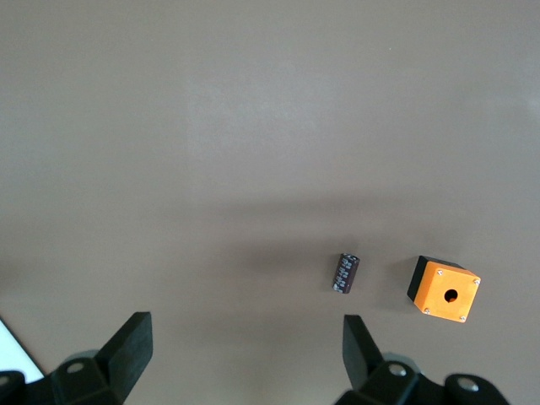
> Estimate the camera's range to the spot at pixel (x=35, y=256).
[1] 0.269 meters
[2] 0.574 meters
2
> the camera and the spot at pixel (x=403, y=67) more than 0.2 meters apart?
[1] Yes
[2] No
1
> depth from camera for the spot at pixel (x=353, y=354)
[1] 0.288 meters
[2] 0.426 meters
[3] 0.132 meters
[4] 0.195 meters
3
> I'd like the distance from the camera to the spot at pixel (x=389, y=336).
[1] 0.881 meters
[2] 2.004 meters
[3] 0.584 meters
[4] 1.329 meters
3
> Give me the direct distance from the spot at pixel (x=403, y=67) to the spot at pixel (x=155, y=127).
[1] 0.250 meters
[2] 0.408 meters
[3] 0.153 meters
2
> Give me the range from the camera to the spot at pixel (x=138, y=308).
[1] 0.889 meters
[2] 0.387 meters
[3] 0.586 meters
3
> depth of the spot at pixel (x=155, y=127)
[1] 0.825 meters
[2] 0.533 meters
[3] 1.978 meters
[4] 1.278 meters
2
